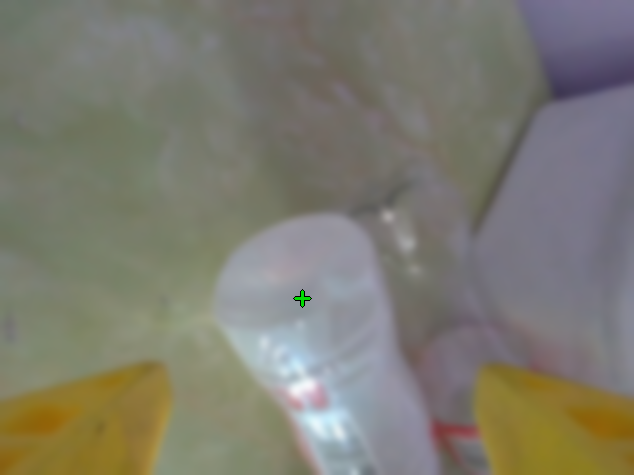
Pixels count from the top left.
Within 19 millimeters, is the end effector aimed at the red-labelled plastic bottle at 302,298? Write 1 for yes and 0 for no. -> 1
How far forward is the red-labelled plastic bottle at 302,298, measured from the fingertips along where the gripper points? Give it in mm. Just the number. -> 17
